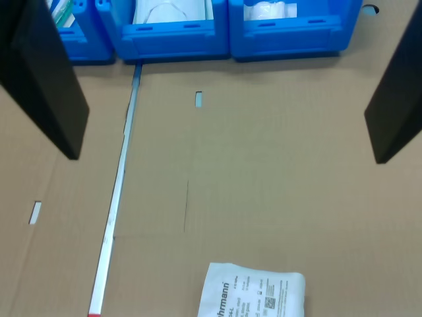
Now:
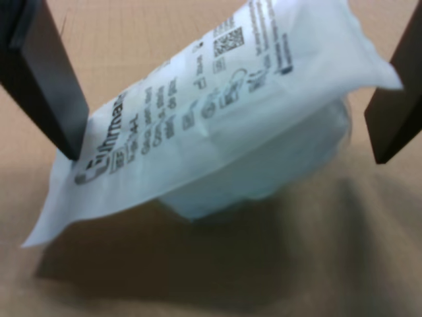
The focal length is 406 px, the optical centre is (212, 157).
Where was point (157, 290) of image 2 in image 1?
out of view
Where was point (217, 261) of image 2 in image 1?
out of view
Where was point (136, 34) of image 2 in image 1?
[221, 200]
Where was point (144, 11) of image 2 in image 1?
[227, 174]
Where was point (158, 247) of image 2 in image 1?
out of view
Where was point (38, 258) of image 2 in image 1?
out of view
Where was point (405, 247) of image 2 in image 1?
out of view
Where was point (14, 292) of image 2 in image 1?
out of view
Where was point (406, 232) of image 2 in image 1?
out of view
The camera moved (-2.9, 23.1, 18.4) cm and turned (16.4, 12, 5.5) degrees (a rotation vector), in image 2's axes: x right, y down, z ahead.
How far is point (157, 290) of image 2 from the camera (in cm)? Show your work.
Same point in image 1: out of view, so can't triangulate
Depth ≈ 9.6 cm
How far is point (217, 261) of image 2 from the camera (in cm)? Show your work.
Same point in image 1: out of view, so can't triangulate
Depth ≈ 10.2 cm
